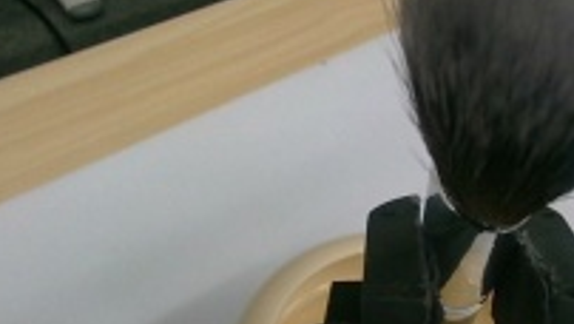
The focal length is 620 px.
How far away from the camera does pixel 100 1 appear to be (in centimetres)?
144.0

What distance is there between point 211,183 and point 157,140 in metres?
0.04

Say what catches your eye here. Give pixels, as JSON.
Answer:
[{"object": "makeup brush", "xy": [535, 69]}]

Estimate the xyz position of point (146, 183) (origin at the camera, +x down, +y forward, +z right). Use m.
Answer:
(0.012, 0.333, -0.069)

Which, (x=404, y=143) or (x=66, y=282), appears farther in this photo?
(x=404, y=143)

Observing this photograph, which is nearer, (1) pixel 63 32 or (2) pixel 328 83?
(2) pixel 328 83

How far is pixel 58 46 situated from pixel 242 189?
3.746 feet

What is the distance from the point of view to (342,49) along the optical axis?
432 millimetres

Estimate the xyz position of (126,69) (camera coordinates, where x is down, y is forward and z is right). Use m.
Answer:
(-0.056, 0.410, -0.095)

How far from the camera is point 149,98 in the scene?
0.40 m

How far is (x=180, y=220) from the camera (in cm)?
32.1

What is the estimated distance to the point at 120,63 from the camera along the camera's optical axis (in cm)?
41.3

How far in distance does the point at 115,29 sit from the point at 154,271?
117.7 cm

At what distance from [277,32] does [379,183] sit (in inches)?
5.92

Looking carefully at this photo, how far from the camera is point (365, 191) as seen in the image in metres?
0.34

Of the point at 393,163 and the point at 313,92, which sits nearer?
the point at 393,163

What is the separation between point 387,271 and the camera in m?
0.08

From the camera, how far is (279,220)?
32.3 centimetres
